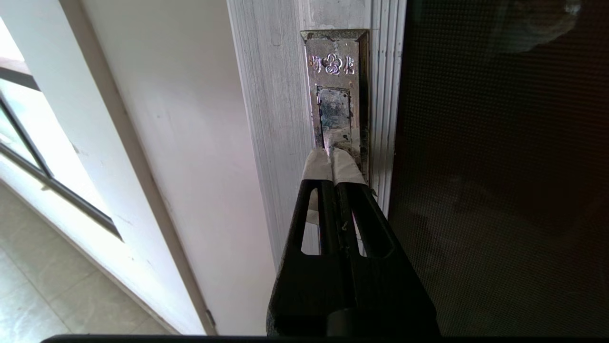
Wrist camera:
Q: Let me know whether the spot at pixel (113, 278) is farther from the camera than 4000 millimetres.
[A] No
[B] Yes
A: [A] No
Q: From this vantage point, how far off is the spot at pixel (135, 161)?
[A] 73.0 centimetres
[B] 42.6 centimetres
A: [A] 73.0 centimetres
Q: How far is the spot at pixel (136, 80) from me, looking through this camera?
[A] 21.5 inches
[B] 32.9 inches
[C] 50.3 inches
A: [A] 21.5 inches
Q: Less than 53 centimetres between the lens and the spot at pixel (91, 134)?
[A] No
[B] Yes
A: [A] No
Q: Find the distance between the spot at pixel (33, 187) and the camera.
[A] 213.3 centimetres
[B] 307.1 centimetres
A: [A] 213.3 centimetres
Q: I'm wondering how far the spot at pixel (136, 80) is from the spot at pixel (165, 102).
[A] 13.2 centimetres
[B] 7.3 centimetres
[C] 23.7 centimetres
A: [B] 7.3 centimetres
